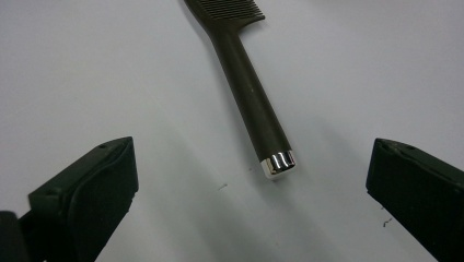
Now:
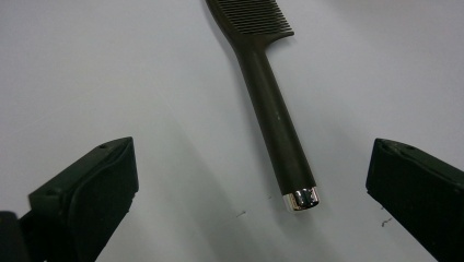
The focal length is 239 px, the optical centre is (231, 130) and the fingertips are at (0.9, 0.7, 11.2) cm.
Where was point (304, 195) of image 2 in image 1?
[280, 159]
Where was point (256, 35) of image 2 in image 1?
[229, 20]
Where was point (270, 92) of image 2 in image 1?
[244, 68]
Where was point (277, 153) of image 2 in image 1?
[252, 122]
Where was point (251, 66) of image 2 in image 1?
[225, 47]
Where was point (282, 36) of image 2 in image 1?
[255, 20]
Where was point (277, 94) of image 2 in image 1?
[250, 70]
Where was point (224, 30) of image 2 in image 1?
[199, 17]
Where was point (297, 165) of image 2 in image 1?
[272, 132]
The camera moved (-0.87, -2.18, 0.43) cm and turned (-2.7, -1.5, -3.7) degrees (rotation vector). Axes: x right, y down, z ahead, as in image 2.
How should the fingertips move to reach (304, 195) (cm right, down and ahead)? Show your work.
In image 1: (280, 159)
Lens distortion: small
With the camera's turn undone = (280, 159) rotated by (2.7, 1.5, 3.7) degrees = (285, 151)
Shift in y = 151 - 195 = -44 px
Pixels from centre = 151 - 130 = 21 px
Depth = (focal length * move down - pixels from centre * move ahead) / shift = (239 * (-2.18) - 21 * 0.43) / (-44) = (-521.02 - 9.03) / (-44) = -530.05 / (-44) = 12.0 cm
Right of the camera = (x - centre x) * depth / focal length = (304 - 231) * 12.0 / 239 = 3.7 cm
Down from the camera = (y - centre y) * depth / focal length = (195 - 130) * 12.0 / 239 = 3.3 cm
From the fingertips = (right, down, depth) - fingertips = (3.7, 3.3, 12.0) - (0.9, 0.7, 11.2) = (2.8, 2.6, 0.8) cm
Would closing now pinch that exact spot? no
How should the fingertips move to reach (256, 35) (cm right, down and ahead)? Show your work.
In image 1: (229, 20)
Lens distortion: small
With the camera's turn undone = (229, 20) rotated by (2.7, 1.5, 3.7) degrees = (243, 6)
Shift in y = 6 - 35 = -29 px
Pixels from centre = 6 - 130 = -124 px
Depth = (focal length * move down - pixels from centre * move ahead) / shift = (239 * (-2.18) - (-124) * 0.43) / (-29) = (-521.02 - (-53.32)) / (-29) = -467.7 / (-29) = 16.1 cm
Right of the camera = (x - centre x) * depth / focal length = (256 - 231) * 16.1 / 239 = 1.7 cm
Down from the camera = (y - centre y) * depth / focal length = (35 - 130) * 16.1 / 239 = -6.4 cm
From the fingertips = (right, down, depth) - fingertips = (1.7, -6.4, 16.1) - (0.9, 0.7, 11.2) = (0.8, -7.1, 4.9) cm
Would closing now pinch that exact spot? no
